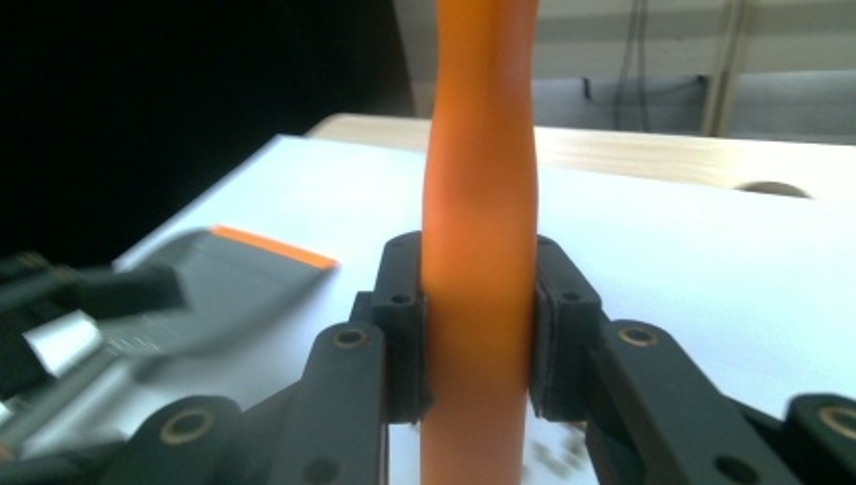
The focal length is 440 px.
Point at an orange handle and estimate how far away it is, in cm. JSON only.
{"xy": [479, 215], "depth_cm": 7.8}
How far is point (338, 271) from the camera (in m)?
0.367
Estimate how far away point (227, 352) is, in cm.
32.9
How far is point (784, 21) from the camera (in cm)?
108.6
